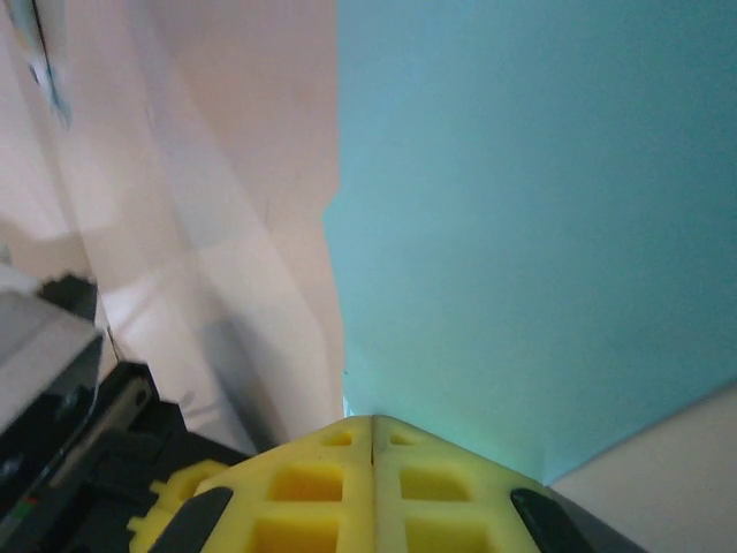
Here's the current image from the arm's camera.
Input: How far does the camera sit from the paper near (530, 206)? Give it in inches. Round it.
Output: 2 in
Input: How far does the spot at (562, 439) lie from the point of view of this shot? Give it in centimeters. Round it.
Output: 6 cm
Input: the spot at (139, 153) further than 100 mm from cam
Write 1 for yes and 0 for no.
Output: 1
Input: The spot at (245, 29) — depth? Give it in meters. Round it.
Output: 0.10 m
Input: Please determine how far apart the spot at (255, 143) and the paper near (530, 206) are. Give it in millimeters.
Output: 74 mm
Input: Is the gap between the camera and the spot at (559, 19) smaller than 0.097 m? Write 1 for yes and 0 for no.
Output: 1
